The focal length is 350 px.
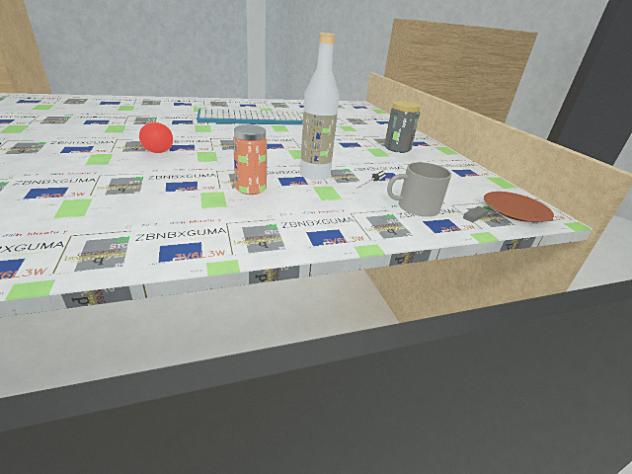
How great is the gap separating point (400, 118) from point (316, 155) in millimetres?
350

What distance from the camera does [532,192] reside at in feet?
2.850

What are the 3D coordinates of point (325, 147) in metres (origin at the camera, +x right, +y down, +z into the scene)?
(0.021, -0.202, 0.793)

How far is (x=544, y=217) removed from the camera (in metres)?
0.738

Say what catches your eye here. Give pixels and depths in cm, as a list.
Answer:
- mug (422,189): 69.3 cm
- jar (250,159): 69.1 cm
- keyboard (249,117): 118.8 cm
- bottle (320,116): 75.2 cm

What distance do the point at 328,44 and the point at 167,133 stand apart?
44.2 cm

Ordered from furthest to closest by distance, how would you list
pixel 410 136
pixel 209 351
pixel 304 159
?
1. pixel 209 351
2. pixel 410 136
3. pixel 304 159

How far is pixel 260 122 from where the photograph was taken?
3.883 ft

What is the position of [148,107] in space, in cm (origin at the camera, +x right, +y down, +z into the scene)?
(-59.7, -46.3, 124.8)

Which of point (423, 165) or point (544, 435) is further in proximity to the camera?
point (423, 165)

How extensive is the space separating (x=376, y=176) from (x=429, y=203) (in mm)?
180

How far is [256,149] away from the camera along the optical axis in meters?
0.684

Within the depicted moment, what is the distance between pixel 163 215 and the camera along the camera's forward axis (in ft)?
2.096

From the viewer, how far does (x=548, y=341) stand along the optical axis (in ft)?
0.981

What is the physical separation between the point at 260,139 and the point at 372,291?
1.199 meters

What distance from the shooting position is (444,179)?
2.239ft

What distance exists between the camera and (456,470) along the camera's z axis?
41.5cm

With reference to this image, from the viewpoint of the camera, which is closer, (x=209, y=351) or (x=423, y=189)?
(x=423, y=189)
